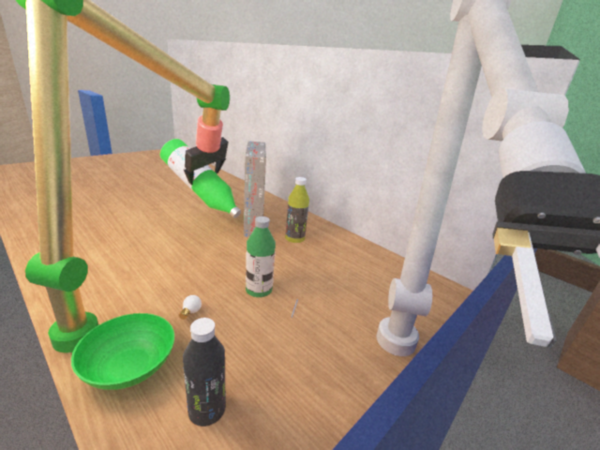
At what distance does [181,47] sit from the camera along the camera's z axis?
1535mm

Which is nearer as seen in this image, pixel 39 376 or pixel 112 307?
pixel 112 307

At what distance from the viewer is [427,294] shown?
574 mm

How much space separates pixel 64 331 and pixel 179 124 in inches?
55.78

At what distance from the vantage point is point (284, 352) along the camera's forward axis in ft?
1.985

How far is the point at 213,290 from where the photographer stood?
0.746m

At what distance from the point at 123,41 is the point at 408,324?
2.278ft

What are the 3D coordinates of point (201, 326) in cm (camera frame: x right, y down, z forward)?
(-12.9, 13.3, 41.9)

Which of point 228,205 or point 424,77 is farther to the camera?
point 228,205

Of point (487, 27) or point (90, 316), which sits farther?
point (90, 316)

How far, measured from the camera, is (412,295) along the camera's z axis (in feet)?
1.887

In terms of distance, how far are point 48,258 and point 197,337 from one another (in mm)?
286

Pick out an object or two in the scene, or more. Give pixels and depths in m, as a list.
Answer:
- bowl [123,351]: 0.568 m
- box [254,184]: 0.913 m
- bottle [297,212]: 0.936 m

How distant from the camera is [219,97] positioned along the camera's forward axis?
741mm

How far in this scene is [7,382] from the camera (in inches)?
57.62

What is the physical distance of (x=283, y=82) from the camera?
113.0 cm

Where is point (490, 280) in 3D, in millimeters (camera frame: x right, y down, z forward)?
(261, 76, 439)

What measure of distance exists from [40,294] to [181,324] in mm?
318
